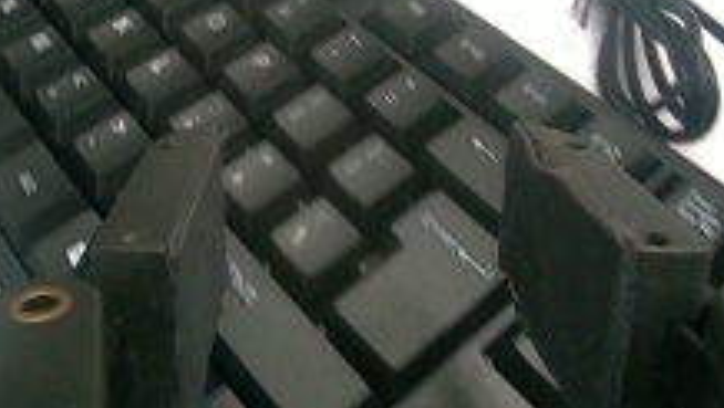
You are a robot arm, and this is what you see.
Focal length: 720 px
Looking at the spot at pixel (x=450, y=326) and the spot at pixel (x=147, y=396), the one further back is the spot at pixel (x=450, y=326).
The spot at pixel (x=313, y=14) is more remote from the camera than the spot at pixel (x=469, y=376) by 0.04 meters.
In this image, the depth of the spot at pixel (x=493, y=333) is roughly 0.14 meters.
In this image, the depth of the spot at pixel (x=616, y=117) is roughly 0.16 meters.
Seen from the camera, the spot at pixel (x=662, y=190) lies at a depth of 0.15 meters.
